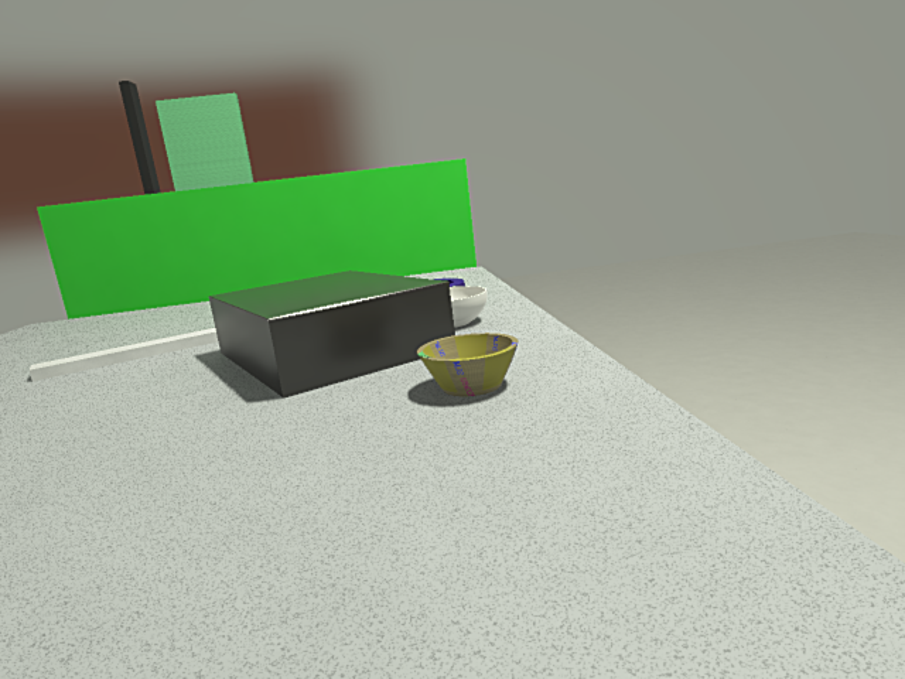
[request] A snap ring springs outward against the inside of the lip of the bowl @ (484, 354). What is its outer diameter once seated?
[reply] About 0.072 m.
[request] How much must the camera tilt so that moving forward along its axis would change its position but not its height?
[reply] About 14°.
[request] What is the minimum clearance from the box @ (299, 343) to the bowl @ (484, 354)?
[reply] About 0.066 m.
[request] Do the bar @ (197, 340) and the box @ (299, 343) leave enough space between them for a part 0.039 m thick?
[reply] Yes.
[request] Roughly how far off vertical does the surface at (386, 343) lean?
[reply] About 0°.
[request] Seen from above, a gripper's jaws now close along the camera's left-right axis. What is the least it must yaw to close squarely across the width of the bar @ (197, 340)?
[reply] About 60°.
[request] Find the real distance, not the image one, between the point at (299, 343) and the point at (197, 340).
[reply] About 0.320 m.
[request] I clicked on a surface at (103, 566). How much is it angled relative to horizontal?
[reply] About 0°.
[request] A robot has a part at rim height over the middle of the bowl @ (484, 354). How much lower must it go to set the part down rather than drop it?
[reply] About 0.027 m.
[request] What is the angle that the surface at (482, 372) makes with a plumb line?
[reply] About 26°.
